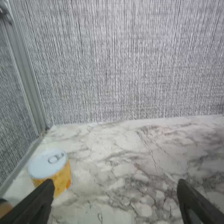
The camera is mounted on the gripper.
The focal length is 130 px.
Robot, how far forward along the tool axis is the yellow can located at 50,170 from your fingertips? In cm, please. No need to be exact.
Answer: 10 centimetres in the pointing direction.
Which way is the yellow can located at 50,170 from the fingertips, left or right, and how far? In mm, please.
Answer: Roughly 118 millimetres left for the yellow can located at 50,170.
